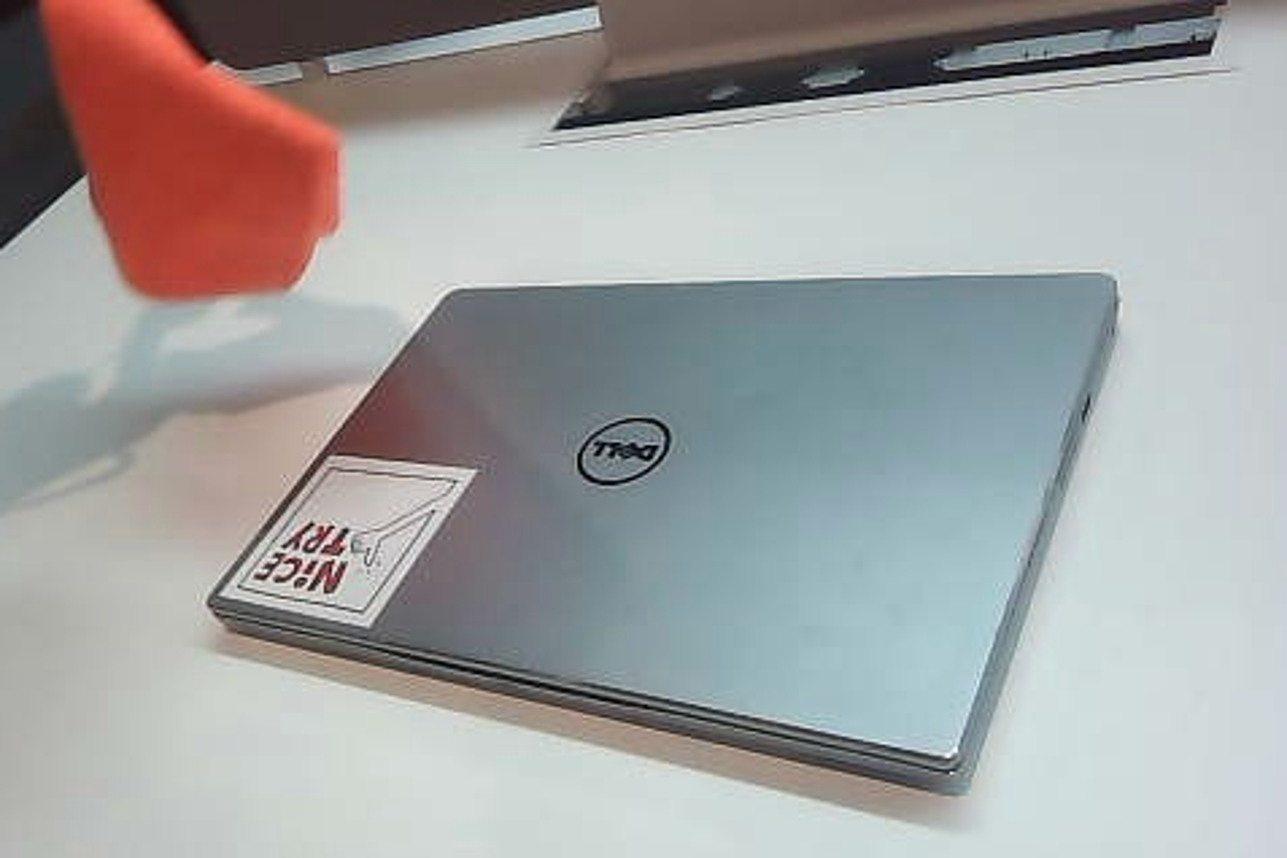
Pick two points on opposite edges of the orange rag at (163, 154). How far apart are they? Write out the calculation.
Physical size ≈ 14.0 cm
Edge pixels: (55, 71), (305, 263)
Size in the image = √((305 − 55)² + (263 − 71)²) = 315 px
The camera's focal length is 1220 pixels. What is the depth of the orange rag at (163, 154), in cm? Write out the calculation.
Depth = focal length × physical size / size in the image = 1220 × 14.0 / 315 = 54.2 cm
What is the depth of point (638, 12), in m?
0.818
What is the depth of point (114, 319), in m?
0.869
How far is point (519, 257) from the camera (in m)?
0.703
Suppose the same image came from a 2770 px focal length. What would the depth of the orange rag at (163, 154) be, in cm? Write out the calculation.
Depth = focal length × physical size / size in the image = 2770 × 14.0 / 315 = 123.1 cm
